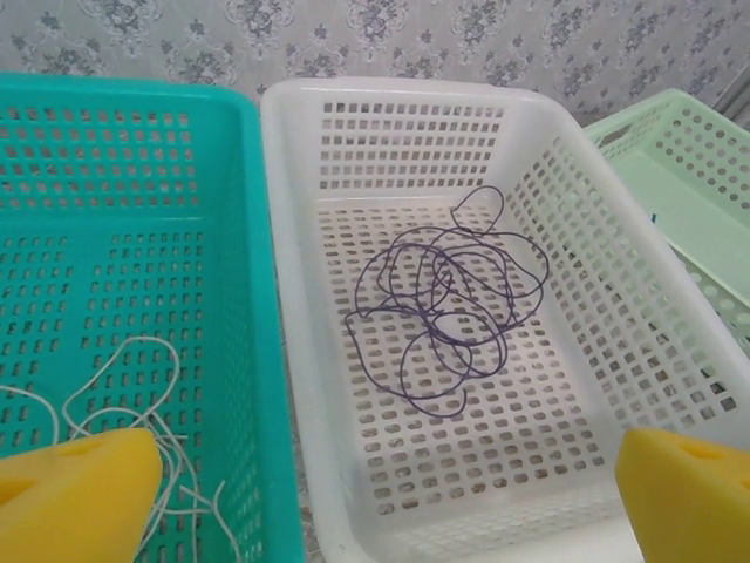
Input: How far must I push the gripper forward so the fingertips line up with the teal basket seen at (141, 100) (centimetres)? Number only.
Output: 26.8
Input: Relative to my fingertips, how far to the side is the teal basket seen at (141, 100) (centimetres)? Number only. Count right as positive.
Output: -17.0
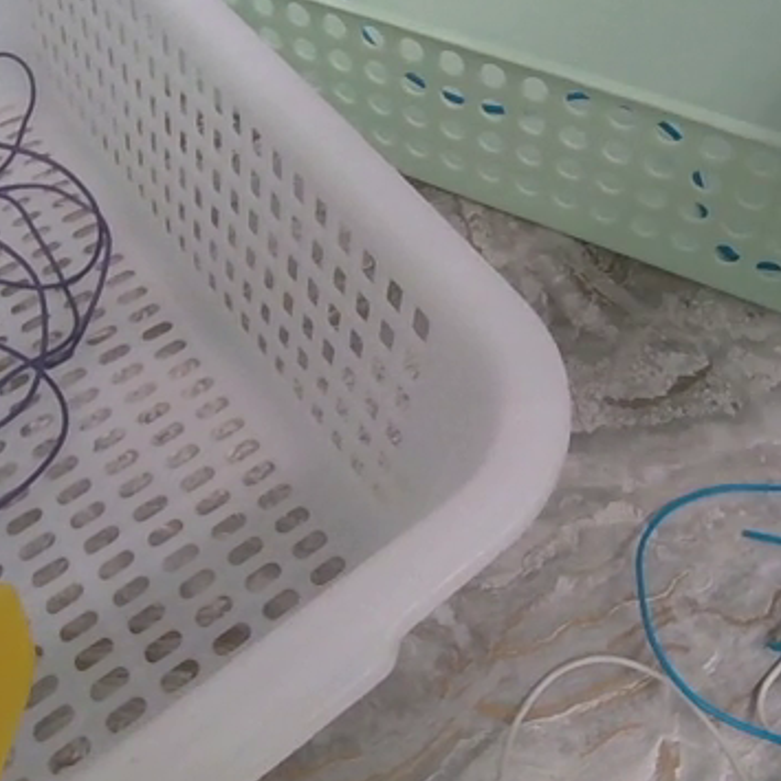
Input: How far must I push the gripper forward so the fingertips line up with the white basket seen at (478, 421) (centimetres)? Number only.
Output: 8.4
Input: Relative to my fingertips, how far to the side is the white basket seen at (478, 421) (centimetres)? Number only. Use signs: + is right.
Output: +0.5
